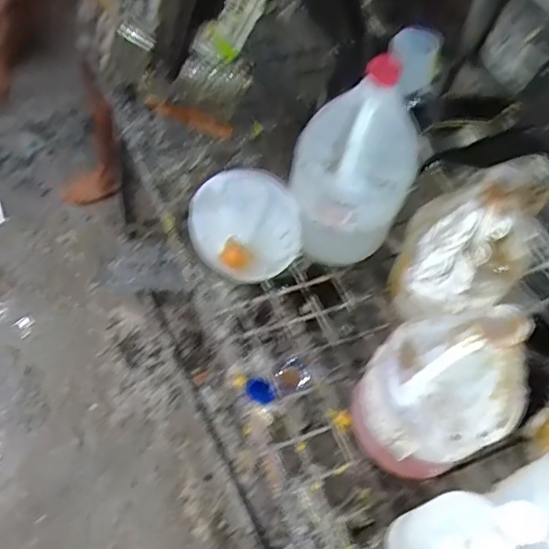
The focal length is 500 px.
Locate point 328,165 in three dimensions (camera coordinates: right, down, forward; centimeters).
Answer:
(7.2, -14.6, 67.1)

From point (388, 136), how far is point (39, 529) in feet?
4.134

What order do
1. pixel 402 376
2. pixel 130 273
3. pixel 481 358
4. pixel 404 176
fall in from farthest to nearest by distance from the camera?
pixel 130 273
pixel 404 176
pixel 402 376
pixel 481 358

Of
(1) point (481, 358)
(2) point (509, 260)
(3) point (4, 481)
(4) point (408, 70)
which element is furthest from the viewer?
(3) point (4, 481)

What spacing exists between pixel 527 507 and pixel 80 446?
1.196m

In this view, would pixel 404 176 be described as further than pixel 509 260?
Yes

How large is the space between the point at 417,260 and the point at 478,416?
7.71 inches

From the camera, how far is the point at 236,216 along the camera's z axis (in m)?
0.780

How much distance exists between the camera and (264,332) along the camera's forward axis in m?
0.749

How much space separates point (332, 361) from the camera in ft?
2.426

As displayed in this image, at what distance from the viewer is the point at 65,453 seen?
4.371ft

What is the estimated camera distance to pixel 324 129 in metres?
0.670

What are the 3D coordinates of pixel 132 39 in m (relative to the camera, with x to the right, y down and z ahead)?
(-0.213, -0.354, 0.753)

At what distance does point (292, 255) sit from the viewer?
30.04 inches

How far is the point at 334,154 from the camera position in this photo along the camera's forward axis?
66.5 cm

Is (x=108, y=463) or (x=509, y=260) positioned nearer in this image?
(x=509, y=260)

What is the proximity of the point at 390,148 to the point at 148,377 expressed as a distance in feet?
3.574

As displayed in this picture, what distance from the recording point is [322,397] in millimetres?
718

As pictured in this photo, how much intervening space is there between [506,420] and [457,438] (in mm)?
54

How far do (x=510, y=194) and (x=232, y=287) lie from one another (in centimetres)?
41.0

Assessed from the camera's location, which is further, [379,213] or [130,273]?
[130,273]

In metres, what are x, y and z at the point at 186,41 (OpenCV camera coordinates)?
(-0.129, -0.342, 0.733)

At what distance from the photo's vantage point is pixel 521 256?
2.071 ft
